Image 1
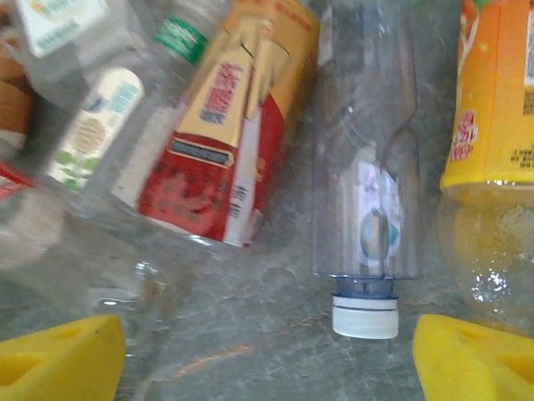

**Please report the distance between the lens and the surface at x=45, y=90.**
Roughly 241 mm from the viewpoint.

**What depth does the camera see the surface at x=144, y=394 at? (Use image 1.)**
It's about 234 mm away.

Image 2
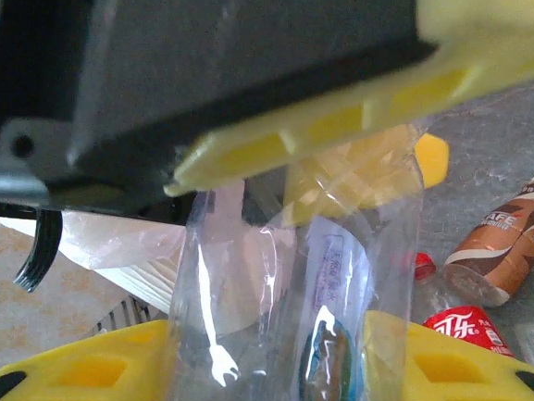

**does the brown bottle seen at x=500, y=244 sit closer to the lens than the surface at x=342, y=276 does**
No

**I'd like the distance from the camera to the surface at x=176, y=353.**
Approximately 73 mm.

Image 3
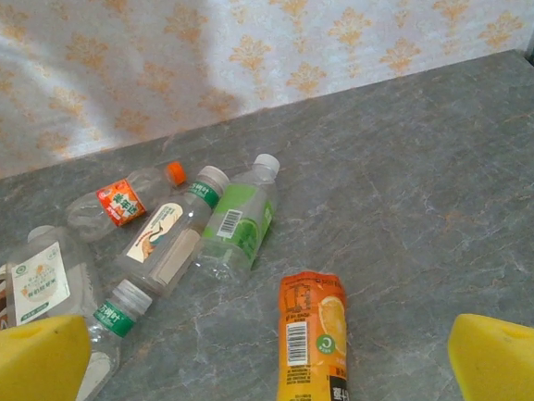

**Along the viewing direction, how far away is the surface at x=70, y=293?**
Around 384 mm.

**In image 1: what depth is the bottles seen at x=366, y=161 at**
175 mm from the camera.

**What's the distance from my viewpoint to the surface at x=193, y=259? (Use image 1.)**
242 mm or so.

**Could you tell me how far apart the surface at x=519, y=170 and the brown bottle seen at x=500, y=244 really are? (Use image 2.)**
Estimated: 161 mm.

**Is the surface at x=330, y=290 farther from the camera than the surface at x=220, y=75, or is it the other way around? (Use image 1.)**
The surface at x=330, y=290 lies farther out.

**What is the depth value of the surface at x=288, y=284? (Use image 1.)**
About 224 mm from the camera.

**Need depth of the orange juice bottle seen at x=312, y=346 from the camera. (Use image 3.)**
The camera is 291 mm from the orange juice bottle seen at x=312, y=346.

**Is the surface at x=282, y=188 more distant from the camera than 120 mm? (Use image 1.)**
Yes

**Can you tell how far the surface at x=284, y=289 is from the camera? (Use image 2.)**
Roughly 76 mm from the viewpoint.

